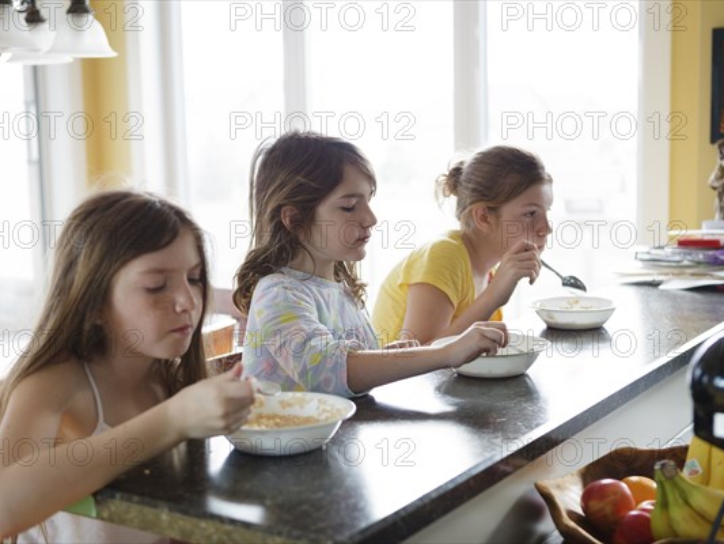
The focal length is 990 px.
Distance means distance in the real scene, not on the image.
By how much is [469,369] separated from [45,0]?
154 inches

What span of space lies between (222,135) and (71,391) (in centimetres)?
379

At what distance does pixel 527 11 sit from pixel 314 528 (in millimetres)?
3517

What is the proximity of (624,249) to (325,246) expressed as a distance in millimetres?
2568

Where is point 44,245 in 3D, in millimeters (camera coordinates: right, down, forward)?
(-1676, -140, 5243)

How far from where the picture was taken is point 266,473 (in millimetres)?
1181

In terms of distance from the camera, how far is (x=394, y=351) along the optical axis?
62.9 inches

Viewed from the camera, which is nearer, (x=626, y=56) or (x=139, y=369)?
(x=139, y=369)

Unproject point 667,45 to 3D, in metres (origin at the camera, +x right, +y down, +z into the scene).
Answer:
(1.13, -0.83, 3.66)

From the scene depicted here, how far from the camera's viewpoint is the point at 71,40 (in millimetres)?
2795

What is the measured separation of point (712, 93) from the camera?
139 inches

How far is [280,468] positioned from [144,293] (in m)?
0.39

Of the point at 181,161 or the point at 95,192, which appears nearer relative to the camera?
the point at 95,192

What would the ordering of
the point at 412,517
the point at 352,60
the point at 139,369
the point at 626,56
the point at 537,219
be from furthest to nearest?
the point at 352,60
the point at 626,56
the point at 537,219
the point at 139,369
the point at 412,517

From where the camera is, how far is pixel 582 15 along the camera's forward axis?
13.3 ft

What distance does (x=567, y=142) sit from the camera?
4152 mm

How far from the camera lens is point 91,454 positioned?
1.19m

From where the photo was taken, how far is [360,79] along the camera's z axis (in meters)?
4.65

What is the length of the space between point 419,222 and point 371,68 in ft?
2.44

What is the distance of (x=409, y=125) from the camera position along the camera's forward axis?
4508 mm

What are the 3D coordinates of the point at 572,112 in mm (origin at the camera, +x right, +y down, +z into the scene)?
(873, -662, 4120)

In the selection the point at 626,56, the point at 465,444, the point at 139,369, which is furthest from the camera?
the point at 626,56

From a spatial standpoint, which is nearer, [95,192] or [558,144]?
[95,192]
